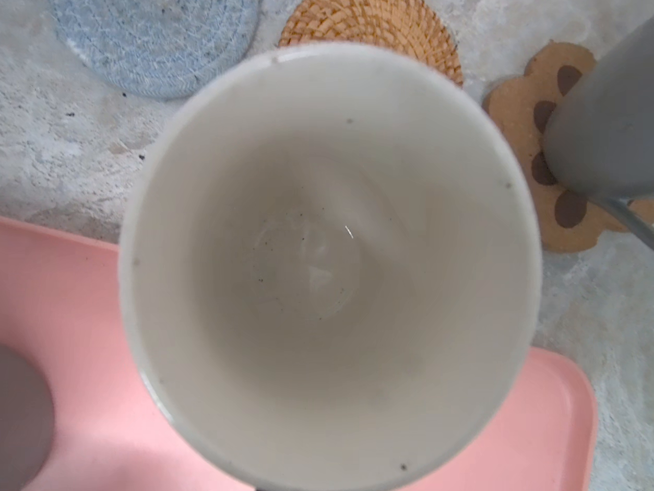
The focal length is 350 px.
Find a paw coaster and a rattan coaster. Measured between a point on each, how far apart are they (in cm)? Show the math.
Paw coaster: at (522, 102), depth ≈ 21.5 cm
Rattan coaster: at (362, 8), depth ≈ 20.4 cm
Gap in the image plane ≈ 11.0 cm
Depth gap = 21.5 − 20.4 = 1.1 cm
Straight-line distance = √(gap in the image plane² + depth gap²) = √(11.0² + 1.1²) = 11.1 cm
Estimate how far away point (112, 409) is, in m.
0.179
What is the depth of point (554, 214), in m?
0.214
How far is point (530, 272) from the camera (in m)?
0.071
